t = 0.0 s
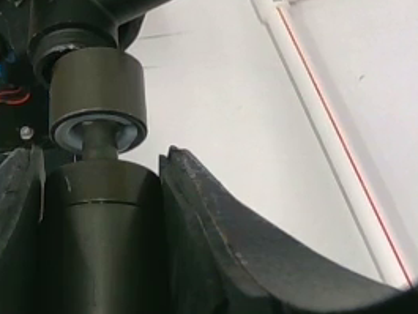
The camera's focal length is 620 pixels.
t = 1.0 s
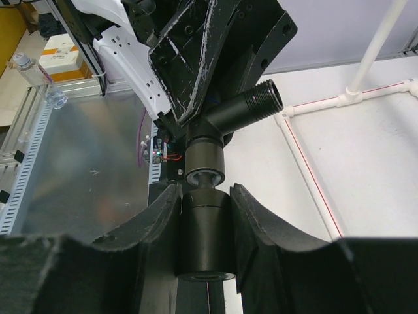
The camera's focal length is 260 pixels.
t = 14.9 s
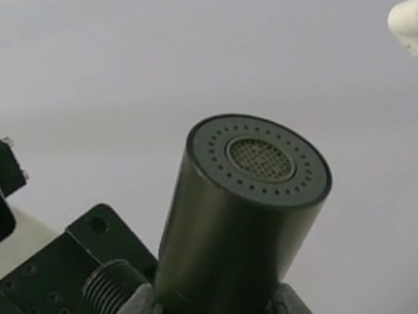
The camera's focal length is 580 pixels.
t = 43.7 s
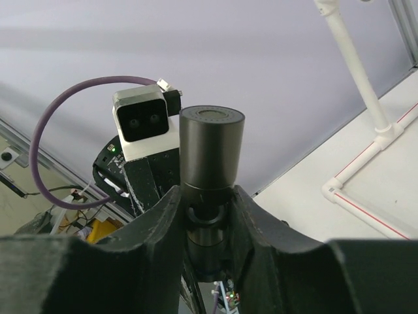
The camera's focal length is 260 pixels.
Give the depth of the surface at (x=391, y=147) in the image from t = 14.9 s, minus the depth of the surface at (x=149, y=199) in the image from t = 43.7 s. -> 607 mm.
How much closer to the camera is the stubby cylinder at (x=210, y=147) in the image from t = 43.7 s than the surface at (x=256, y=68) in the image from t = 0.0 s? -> 569 mm.
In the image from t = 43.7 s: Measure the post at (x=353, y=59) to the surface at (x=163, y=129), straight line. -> ~451 mm.
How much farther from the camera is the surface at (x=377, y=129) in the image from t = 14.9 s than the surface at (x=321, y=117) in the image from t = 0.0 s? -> 171 mm.
